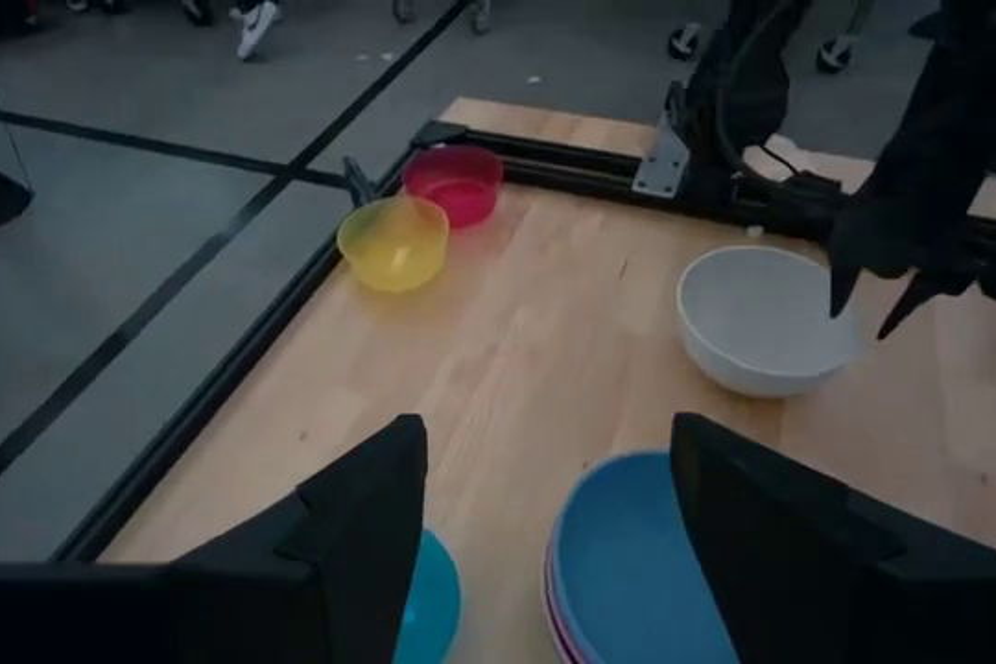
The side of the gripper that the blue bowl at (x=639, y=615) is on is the right.
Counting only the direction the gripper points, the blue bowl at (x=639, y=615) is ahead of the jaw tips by 17.5cm.
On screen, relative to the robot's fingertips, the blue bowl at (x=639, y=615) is lower.
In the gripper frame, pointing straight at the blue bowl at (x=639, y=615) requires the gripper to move down.
